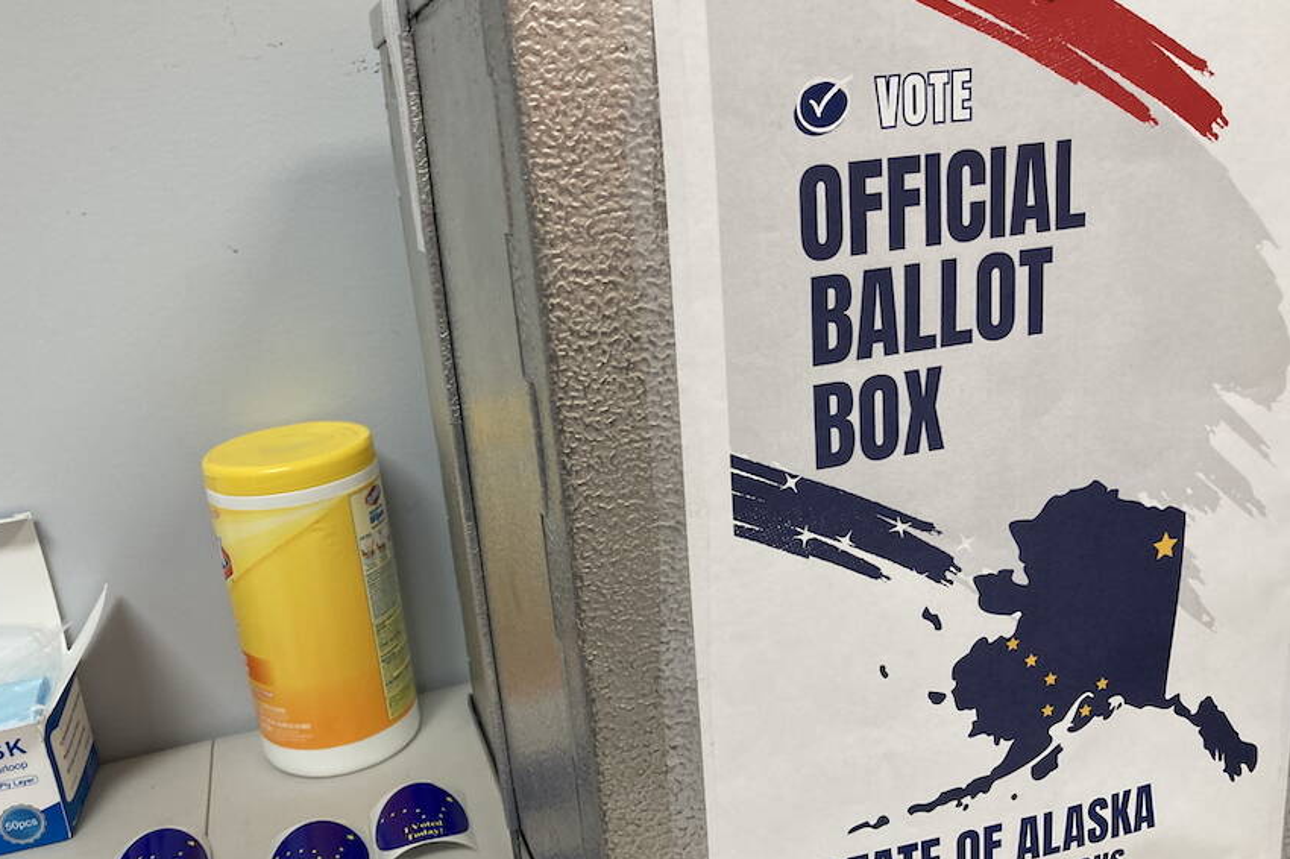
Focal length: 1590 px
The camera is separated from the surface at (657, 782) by 0.641 m.
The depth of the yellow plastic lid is 0.867 m.
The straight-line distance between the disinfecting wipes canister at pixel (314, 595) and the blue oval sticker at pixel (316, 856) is 0.143 m.
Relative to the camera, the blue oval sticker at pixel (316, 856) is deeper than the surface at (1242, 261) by 0.182 m.
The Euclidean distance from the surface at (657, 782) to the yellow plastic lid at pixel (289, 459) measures 0.326 m.
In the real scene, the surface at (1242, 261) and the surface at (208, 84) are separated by 0.543 m, point to point.
